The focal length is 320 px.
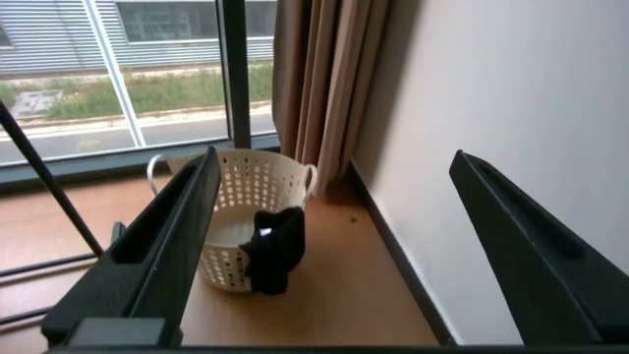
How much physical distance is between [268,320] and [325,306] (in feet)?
0.662

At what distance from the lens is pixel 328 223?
1.298 metres

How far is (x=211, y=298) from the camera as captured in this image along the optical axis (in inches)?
40.97

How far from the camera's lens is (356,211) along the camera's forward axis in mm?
1360

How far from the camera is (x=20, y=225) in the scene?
1052 millimetres

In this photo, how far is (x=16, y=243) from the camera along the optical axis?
1017 mm

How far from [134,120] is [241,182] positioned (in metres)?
0.572

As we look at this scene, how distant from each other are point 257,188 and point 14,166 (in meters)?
0.931

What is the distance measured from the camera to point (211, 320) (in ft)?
3.298

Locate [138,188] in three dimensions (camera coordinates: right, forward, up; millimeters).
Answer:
(-678, 1221, -36)

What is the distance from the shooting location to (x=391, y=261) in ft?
4.084

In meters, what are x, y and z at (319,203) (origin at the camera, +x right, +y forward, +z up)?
(0.033, 1.361, -0.103)

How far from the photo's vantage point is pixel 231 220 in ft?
3.839

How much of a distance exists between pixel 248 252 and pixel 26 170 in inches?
38.25

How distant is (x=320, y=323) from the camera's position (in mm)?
1066

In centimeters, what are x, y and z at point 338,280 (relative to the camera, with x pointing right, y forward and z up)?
(9.7, 116.7, -37.6)

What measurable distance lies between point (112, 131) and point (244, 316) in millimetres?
932
